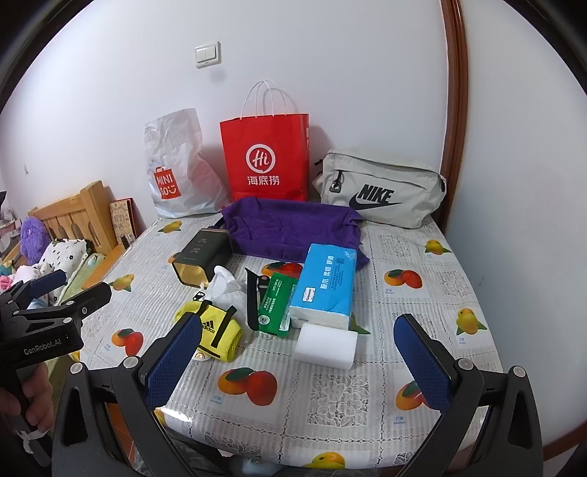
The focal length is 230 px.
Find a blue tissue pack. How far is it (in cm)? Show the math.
Position in the image: (323, 295)
Edge pixels: (297, 284), (352, 290)
Size in the image = sqrt((352 - 297)^2 + (290 - 284)^2) = 55 px
Real size ≈ 8.4 cm
Distance from the camera = focal length * real size / size in the image = 230 * 8.4 / 55 = 35.1 cm
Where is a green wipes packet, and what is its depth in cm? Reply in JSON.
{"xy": [274, 310], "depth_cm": 33.8}
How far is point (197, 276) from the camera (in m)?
0.395
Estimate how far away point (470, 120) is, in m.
0.465
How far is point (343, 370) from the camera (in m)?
0.281
